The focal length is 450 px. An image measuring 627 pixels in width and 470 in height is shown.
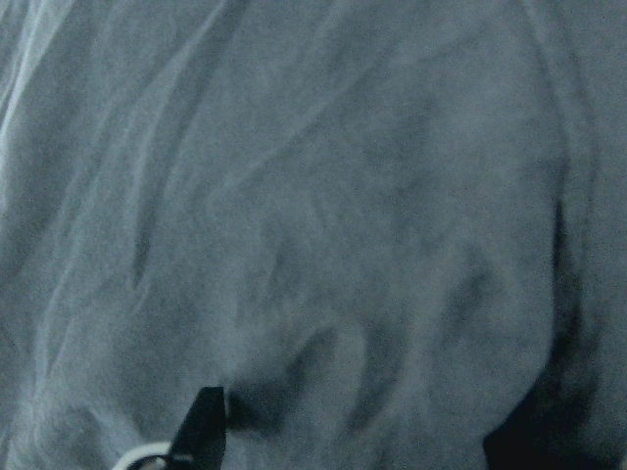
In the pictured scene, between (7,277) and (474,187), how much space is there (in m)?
0.20

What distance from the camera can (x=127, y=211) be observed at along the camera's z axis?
6.82 inches

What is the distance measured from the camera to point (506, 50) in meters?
0.12

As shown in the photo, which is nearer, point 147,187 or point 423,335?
point 423,335

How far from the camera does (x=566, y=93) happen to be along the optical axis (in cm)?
11.0

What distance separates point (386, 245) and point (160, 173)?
9.0 cm

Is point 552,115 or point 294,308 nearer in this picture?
point 552,115

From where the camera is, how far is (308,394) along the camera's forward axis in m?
0.14

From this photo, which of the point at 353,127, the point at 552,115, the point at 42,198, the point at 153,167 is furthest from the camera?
the point at 42,198

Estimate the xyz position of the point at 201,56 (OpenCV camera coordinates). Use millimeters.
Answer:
(-40, -63, 162)

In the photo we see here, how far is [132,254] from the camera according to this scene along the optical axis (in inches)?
6.72

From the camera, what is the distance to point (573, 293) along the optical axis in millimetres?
112

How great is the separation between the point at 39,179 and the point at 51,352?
0.07m

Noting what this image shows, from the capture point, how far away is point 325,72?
14.0 cm

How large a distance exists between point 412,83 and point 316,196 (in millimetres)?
43

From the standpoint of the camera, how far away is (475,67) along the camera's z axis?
4.80 inches

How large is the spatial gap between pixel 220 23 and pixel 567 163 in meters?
0.12

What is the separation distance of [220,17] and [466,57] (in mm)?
87

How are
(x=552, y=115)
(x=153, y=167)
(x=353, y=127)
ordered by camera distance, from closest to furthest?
(x=552, y=115) < (x=353, y=127) < (x=153, y=167)

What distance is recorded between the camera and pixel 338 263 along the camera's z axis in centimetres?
13.3

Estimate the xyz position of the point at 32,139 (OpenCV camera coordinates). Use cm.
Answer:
(-12.5, -4.2, 20.0)

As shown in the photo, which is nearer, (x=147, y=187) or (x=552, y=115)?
(x=552, y=115)

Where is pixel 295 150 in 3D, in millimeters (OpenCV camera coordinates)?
(-6, -26, 143)
